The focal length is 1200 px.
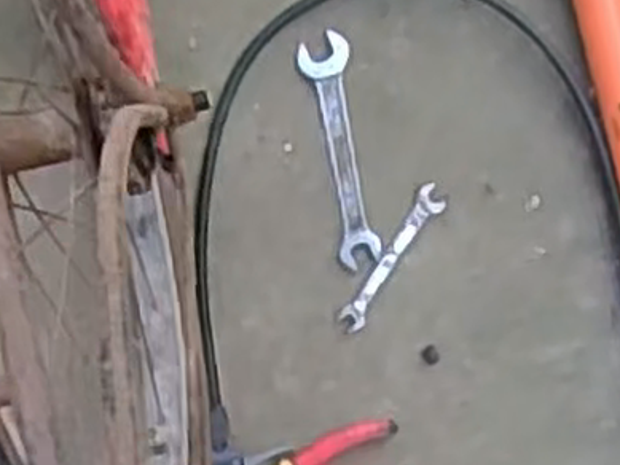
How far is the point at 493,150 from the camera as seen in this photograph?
0.822 meters

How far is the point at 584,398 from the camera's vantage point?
0.845m

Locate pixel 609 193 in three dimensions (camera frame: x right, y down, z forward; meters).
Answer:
(0.206, -0.027, 0.822)

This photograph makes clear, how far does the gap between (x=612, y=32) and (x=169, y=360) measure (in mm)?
362

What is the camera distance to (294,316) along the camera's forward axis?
2.677 feet

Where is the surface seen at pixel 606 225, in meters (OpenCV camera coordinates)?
(0.206, -0.005, 0.828)

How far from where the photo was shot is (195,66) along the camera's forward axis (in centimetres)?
79.3

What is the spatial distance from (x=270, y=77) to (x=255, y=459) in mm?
259

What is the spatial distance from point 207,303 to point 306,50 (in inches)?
7.13

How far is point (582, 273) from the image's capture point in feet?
2.747

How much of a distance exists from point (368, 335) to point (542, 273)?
12.9cm

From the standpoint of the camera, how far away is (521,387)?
0.837m

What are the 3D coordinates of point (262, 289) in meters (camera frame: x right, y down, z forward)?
(-0.032, 0.038, 0.811)

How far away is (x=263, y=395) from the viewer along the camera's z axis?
816 millimetres

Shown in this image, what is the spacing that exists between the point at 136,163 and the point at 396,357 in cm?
32.8

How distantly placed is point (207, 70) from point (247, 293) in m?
0.151

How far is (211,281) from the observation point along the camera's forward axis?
0.806m

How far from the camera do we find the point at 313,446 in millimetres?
825
